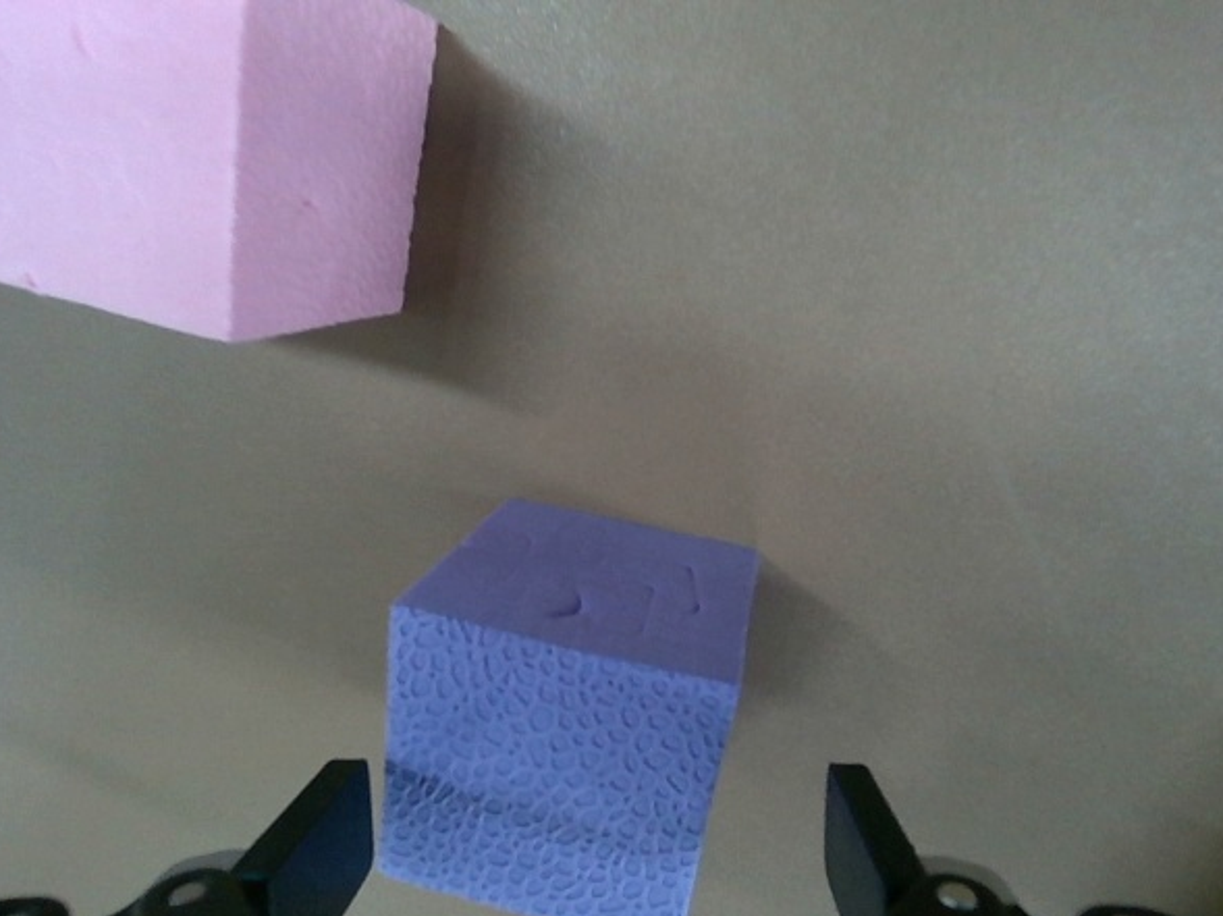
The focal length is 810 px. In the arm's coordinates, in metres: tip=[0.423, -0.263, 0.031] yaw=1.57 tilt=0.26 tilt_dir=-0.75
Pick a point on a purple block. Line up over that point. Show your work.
Purple block: pixel (565, 659)
Going straight down, the gripper lands at: (597, 811)
Error right in the image ≈ 0.001 m
Error up in the image ≈ 0.045 m
Image right, in the arm's axes = (cos(yaw), sin(yaw)) = (cos(1.57), sin(1.57)) = (0.001, 1.000)
Image up, in the arm's axes = (-sin(yaw), cos(yaw)) = (-1.000, 0.001)
Move = error right · image right + error up · image up = 0.001 · (0.001, 1.000) + 0.045 · (-1.000, 0.001) = (-0.045, 0.001) m
Target = tip + move = (0.423, -0.263) + (-0.045, 0.001) = (0.378, -0.262) m
Length of the move = √((-0.045)² + 0.001²) = 0.045 m
Lined up before moving (within 0.02 m)? 0.045 ≥ 0.02, so no
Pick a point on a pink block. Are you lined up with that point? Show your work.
Pink block: pixel (196, 165)
Going straight down, the gripper lands at: (597, 811)
Error right in the image ≈ -0.051 m
Error up in the image ≈ 0.123 m
Image right, in the arm's axes = (cos(yaw), sin(yaw)) = (cos(1.57), sin(1.57)) = (0.001, 1.000)
Image up, in the arm's axes = (-sin(yaw), cos(yaw)) = (-1.000, 0.001)
Move = error right · image right + error up · image up = -0.051 · (0.001, 1.000) + 0.123 · (-1.000, 0.001) = (-0.123, -0.051) m
Target = tip + move = (0.423, -0.263) + (-0.123, -0.051) = (0.300, -0.314) m
Length of the move = √((-0.123)² + (-0.051)²) = 0.133 m
Lined up (within 0.02 m)? 0.133 ≥ 0.02, so no
